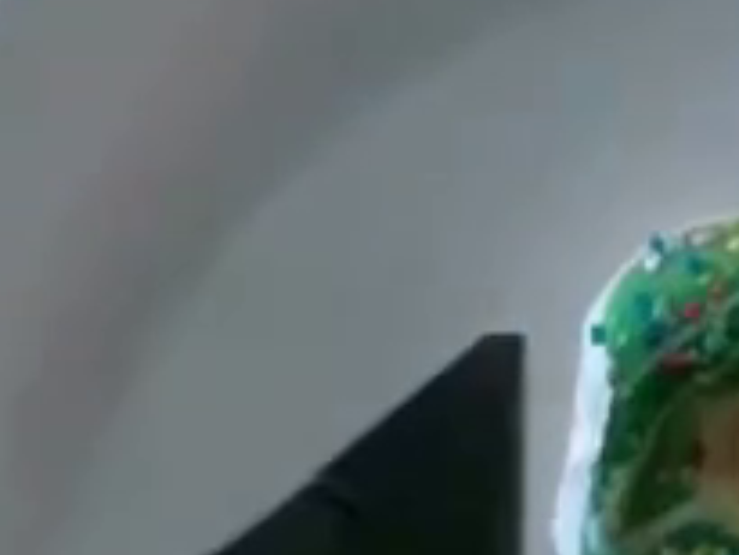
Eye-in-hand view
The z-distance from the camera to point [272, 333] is 13.2 cm.
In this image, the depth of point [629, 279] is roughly 11.4 cm.
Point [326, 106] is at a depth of 13.1 cm.
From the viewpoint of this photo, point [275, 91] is 12.8 cm away.
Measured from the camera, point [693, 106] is 12.8 cm away.
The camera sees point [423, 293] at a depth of 13.2 cm.
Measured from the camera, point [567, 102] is 13.0 cm away.
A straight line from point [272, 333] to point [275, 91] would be 2.6 cm long.
